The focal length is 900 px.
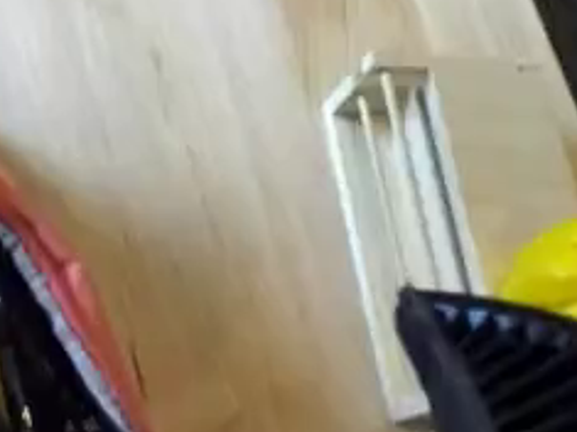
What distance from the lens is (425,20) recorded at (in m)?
0.57

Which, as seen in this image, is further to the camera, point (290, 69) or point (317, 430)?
point (290, 69)

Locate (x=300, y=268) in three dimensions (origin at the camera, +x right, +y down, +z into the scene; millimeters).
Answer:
(6, 29, 486)

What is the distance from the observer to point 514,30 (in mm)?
595

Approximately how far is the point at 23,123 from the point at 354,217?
18.5 cm

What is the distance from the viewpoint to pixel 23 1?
1.586 feet

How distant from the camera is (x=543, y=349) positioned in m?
0.16

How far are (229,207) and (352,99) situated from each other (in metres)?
0.09

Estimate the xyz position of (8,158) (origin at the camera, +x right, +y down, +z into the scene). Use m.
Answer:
(-0.144, -0.030, 0.451)

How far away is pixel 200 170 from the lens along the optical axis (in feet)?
1.59

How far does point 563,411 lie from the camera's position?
14.3 centimetres

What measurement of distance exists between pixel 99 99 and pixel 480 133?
20.1 cm

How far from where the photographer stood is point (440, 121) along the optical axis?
480mm

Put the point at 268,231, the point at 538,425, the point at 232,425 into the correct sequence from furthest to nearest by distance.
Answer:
the point at 268,231 > the point at 232,425 > the point at 538,425

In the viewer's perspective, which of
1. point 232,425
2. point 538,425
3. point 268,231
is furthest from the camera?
point 268,231

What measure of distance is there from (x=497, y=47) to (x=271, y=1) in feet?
0.49

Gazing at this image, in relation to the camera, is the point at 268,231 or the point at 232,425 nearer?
the point at 232,425

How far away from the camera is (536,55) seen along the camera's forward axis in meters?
0.59

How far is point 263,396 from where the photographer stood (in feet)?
1.49

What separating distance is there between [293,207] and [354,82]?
0.07 m

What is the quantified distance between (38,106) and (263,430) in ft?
0.67

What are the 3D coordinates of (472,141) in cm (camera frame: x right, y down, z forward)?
(9.4, -3.8, 48.0)
